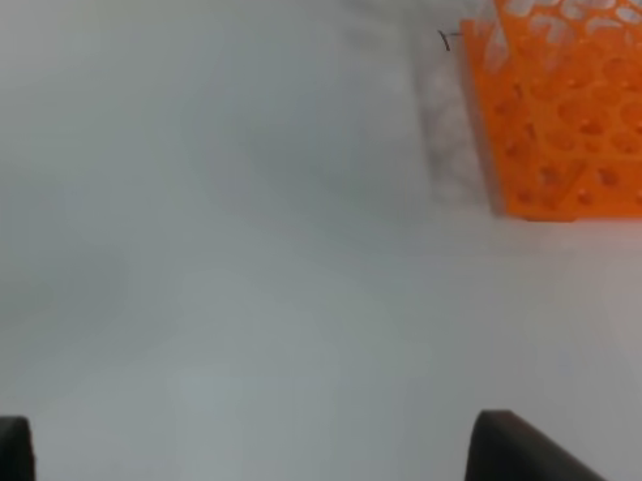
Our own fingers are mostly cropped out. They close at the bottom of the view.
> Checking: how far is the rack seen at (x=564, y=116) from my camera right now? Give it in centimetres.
40.9 cm
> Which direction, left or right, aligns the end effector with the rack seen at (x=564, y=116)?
right
